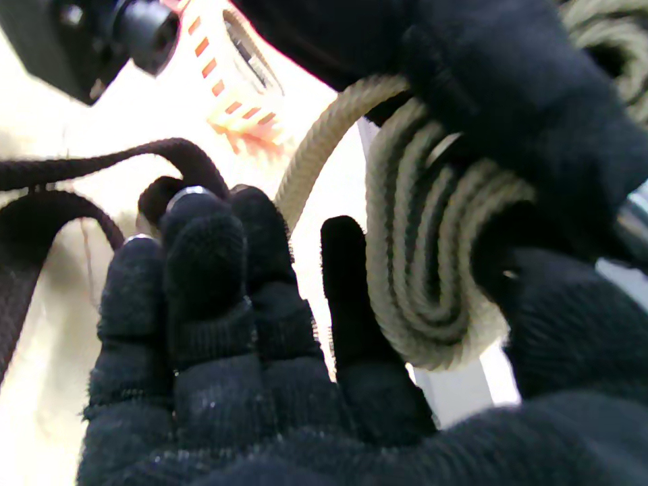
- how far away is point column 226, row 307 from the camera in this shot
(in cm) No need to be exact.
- Around 8 centimetres.
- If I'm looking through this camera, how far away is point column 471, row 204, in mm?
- Around 89 millimetres.
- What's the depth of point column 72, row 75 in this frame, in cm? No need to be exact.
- Around 8 centimetres.
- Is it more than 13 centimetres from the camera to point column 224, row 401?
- No.
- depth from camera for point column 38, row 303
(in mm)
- Around 165 millimetres.
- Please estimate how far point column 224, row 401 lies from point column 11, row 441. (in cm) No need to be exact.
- Around 13 centimetres.
